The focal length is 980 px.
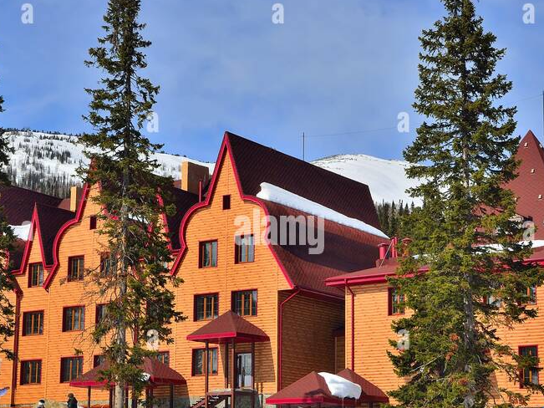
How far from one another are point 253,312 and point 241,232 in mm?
3749

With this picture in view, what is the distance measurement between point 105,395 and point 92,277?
44.5 ft

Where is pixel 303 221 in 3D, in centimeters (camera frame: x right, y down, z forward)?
(146, 83, 4523)

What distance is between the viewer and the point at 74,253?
4936 centimetres

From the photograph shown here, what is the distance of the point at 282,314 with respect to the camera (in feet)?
137

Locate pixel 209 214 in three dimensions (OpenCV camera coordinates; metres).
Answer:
(-2.89, 0.49, 45.35)

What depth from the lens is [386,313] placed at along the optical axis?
1594 inches

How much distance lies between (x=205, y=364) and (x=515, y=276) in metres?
16.4

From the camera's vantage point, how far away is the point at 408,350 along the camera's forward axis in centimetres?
3111

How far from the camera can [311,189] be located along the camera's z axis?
49309 mm

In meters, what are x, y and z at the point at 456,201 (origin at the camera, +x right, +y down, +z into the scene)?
(5.67, -0.09, 30.15)

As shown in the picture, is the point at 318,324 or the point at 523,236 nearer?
the point at 523,236

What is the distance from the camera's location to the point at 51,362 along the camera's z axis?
160 feet

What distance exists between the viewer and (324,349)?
144 ft

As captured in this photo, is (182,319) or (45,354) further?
(45,354)

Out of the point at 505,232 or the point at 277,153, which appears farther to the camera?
the point at 277,153

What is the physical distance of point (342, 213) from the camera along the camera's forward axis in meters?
50.8

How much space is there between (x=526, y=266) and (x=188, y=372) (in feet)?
60.5

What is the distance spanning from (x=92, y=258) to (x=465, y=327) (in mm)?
24182

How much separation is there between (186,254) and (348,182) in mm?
11518

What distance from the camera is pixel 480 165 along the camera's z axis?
101 feet
